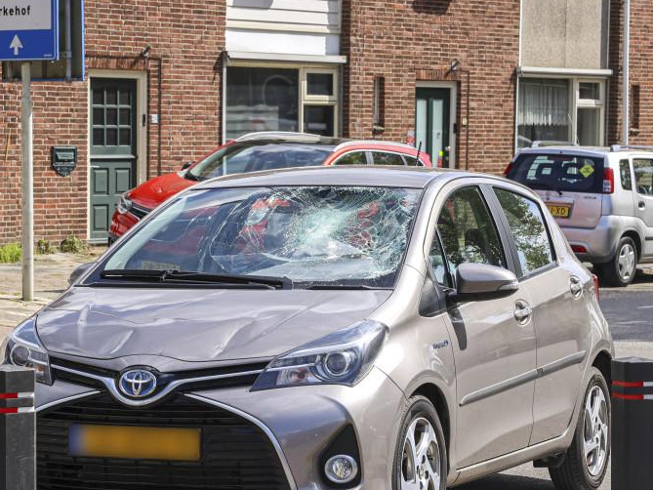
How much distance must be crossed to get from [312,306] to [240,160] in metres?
12.3

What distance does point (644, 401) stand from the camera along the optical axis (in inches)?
286

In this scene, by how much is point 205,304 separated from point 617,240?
1536 cm

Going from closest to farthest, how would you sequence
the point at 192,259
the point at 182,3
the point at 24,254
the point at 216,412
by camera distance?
the point at 216,412, the point at 192,259, the point at 24,254, the point at 182,3

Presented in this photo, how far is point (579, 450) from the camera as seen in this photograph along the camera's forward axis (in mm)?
8877

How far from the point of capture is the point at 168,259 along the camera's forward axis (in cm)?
798

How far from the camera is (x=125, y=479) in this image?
22.6 ft

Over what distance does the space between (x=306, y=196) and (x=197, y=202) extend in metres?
0.55

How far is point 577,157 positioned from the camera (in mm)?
22253

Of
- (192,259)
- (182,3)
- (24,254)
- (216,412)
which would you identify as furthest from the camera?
(182,3)

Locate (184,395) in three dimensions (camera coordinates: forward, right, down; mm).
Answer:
(6747, -550, 586)

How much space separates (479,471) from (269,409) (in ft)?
5.00

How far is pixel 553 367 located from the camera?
28.0ft

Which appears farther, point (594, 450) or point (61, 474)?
point (594, 450)

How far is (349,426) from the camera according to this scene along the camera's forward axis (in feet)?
22.3

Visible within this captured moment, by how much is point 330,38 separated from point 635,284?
22.6 ft

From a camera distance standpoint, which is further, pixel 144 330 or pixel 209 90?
pixel 209 90

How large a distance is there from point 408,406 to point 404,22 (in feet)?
71.2

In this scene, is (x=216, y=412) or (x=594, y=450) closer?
(x=216, y=412)

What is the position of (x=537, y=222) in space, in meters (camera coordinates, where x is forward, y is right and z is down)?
(9.03, 1.08, -0.12)

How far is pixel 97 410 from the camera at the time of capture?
22.6ft

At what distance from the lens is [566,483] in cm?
896

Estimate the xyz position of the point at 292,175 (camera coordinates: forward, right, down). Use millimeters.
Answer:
(8517, -167, -340)
